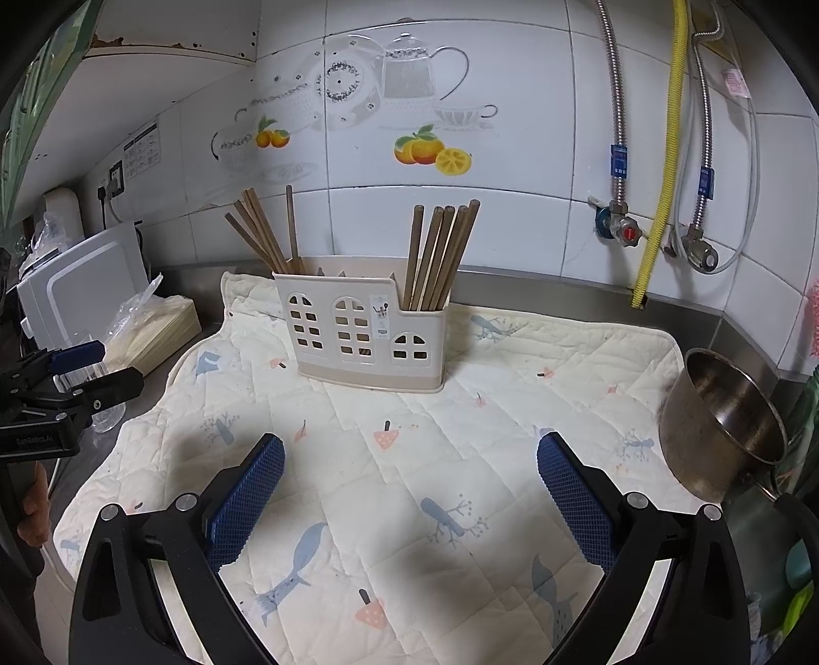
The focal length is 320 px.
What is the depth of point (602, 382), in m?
0.366
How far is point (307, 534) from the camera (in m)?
0.216
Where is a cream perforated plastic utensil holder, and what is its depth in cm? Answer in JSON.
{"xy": [351, 333], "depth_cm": 33.8}
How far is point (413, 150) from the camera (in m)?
0.347
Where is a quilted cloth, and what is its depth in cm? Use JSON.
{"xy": [410, 534], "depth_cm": 22.1}
